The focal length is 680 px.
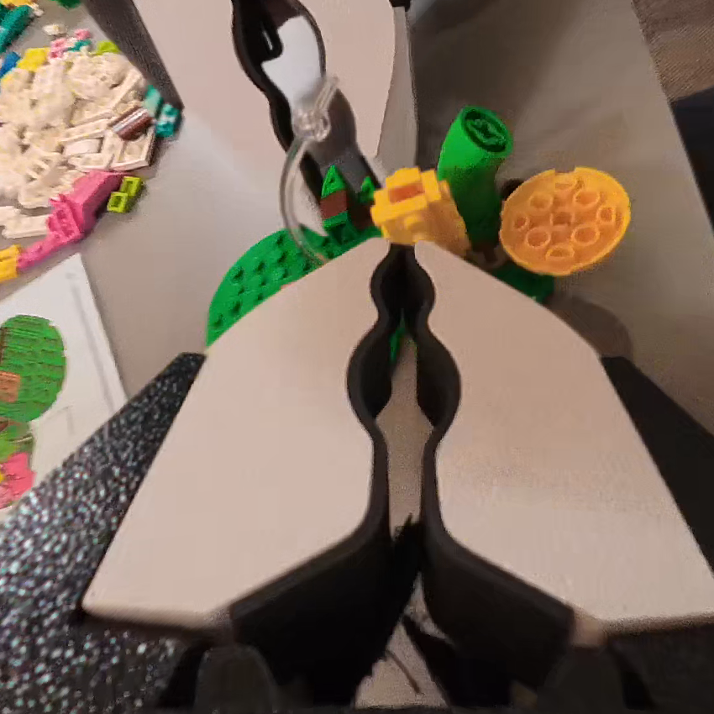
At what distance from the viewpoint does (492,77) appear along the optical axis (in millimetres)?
237

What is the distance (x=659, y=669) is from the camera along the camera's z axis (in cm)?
6.1

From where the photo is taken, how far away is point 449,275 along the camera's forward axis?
11.1 centimetres

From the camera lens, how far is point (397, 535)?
178 millimetres

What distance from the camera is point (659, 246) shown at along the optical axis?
0.184 meters

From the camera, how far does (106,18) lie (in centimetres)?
18.8

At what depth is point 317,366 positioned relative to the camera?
94 mm

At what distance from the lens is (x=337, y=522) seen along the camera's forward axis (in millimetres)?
74
